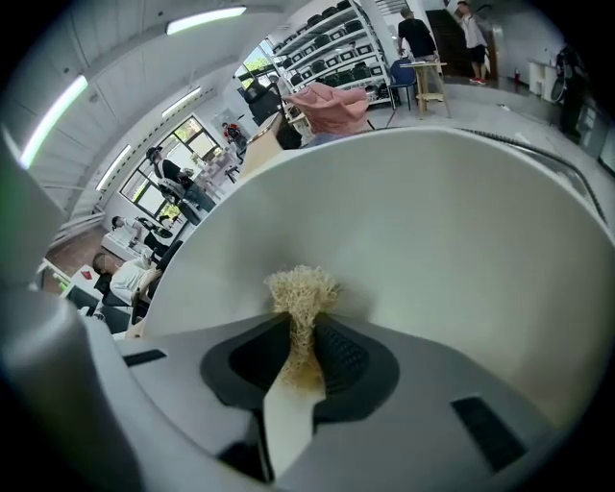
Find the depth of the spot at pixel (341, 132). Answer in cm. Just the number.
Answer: 128.6
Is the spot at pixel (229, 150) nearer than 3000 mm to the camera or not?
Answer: Yes.
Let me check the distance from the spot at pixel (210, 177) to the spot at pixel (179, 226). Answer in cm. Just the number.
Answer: 373.3
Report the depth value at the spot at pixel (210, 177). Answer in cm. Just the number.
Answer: 185.9
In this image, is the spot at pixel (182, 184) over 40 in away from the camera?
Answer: Yes.
